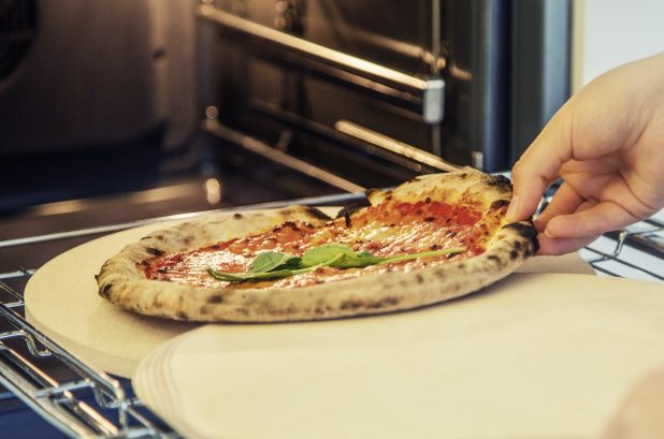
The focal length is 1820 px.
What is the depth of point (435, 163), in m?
1.51
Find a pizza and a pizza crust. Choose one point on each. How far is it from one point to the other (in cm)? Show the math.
Pizza: at (326, 254), depth ≈ 115.4 cm
Pizza crust: at (330, 293), depth ≈ 106.8 cm
Offset across the image ≈ 2.1 cm
Depth offset = 115.4 - 106.8 = 8.6 cm
Total distance = sqrt(offset across the image^2 + depth offset^2) = sqrt(2.1^2 + 8.6^2) = 8.9 cm
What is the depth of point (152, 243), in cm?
123.1
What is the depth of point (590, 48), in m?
1.44
